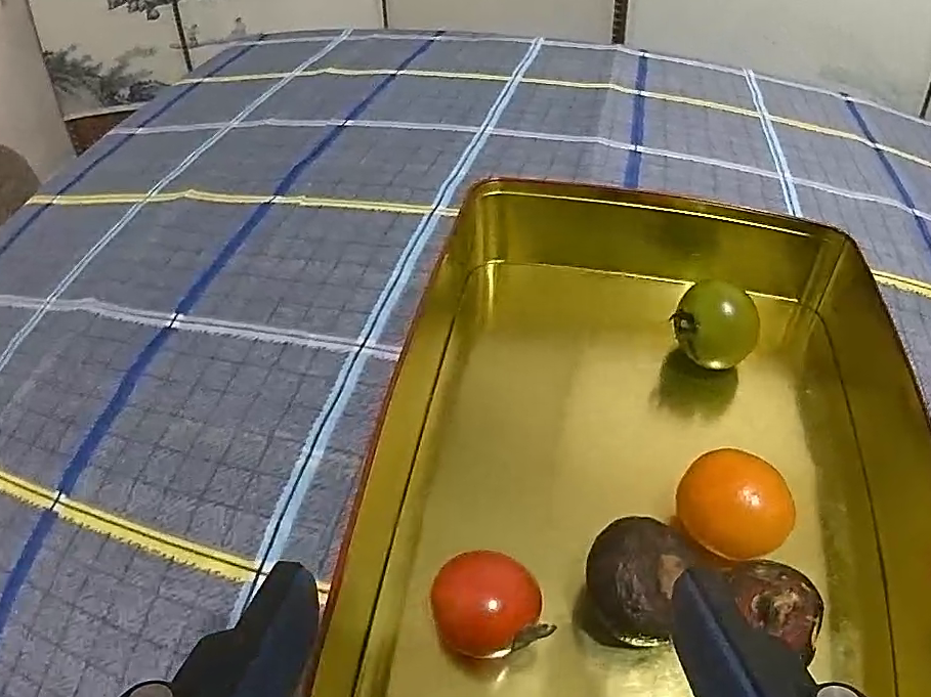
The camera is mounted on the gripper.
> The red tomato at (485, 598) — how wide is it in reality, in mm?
My estimate is 31 mm.
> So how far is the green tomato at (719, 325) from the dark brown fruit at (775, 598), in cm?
approx 11.3 cm
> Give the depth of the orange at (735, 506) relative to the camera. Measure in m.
Close to 0.181 m.
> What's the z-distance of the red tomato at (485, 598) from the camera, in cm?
Depth: 16.5 cm.
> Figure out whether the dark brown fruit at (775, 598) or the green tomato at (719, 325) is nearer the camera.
The dark brown fruit, I think.
